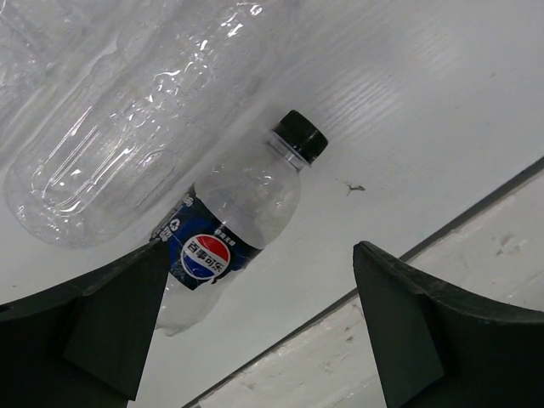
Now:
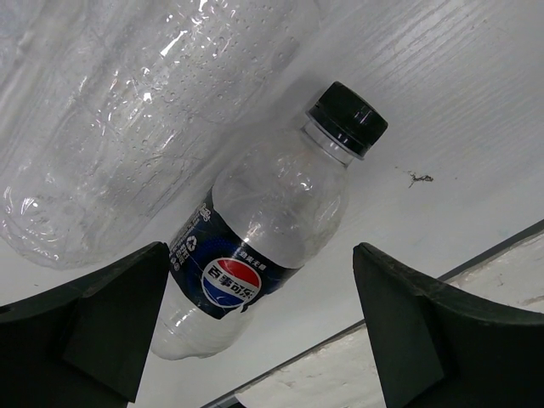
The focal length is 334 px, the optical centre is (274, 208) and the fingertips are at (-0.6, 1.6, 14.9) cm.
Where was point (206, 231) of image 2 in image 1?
[189, 214]
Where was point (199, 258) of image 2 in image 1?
[180, 236]
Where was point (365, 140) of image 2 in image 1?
[312, 152]
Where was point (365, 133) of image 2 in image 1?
[312, 146]
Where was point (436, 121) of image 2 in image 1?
[364, 144]
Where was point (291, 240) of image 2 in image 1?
[256, 222]
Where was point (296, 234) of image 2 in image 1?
[260, 216]
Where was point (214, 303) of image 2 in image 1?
[190, 275]
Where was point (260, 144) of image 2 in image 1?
[235, 149]
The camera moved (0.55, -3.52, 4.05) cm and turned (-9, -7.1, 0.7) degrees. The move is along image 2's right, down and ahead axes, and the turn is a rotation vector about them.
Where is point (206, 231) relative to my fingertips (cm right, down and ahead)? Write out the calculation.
Match in image 1: (189, 214)
Lens distortion: small
Without the rotation = (189, 214) rotated by (9, 7.1, -0.7) degrees = (231, 162)
Parallax in y = 162 - 231 = -69 px
Pixels from centre = 162 - 208 = -46 px
Depth = (focal length * move down - pixels from centre * move ahead) / parallax = (334 * (-3.52) - (-46) * 4.05) / (-69) = (-1175.68 - (-186.3)) / (-69) = -989.38 / (-69) = 14.3 cm
Right of the camera = (x - centre x) * depth / focal length = (206 - 274) * 14.3 / 334 = -2.9 cm
Down from the camera = (y - centre y) * depth / focal length = (231 - 208) * 14.3 / 334 = 1.0 cm
Offset = (right, down, depth) - fingertips = (-2.9, 1.0, 14.3) - (-0.6, 1.6, 14.9) = (-2.3, -0.6, -0.6) cm
Between the fingers? maybe
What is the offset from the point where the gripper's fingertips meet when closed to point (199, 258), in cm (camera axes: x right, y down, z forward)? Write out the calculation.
Match in image 1: (180, 236)
Lens distortion: small
Without the rotation = (180, 236) rotated by (9, 7.1, -0.7) degrees = (224, 184)
Parallax in y = 184 - 258 = -74 px
Pixels from centre = 184 - 208 = -24 px
Depth = (focal length * move down - pixels from centre * move ahead) / parallax = (334 * (-3.52) - (-24) * 4.05) / (-74) = (-1175.68 - (-97.2)) / (-74) = -1078.48 / (-74) = 14.6 cm
Right of the camera = (x - centre x) * depth / focal length = (199 - 274) * 14.6 / 334 = -3.3 cm
Down from the camera = (y - centre y) * depth / focal length = (258 - 208) * 14.6 / 334 = 2.2 cm
Offset = (right, down, depth) - fingertips = (-3.3, 2.2, 14.6) - (-0.6, 1.6, 14.9) = (-2.7, 0.6, -0.3) cm
Between the fingers? maybe
